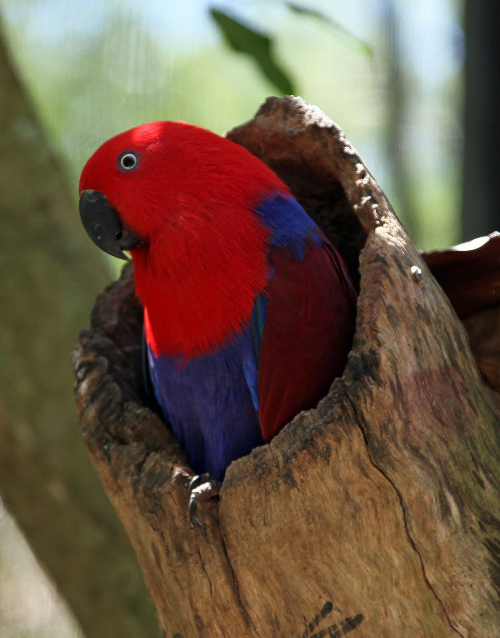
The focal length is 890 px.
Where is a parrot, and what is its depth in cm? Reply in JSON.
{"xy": [218, 287], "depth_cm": 43.2}
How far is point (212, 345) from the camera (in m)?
0.439
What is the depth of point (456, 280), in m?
0.466
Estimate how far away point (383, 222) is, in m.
0.404
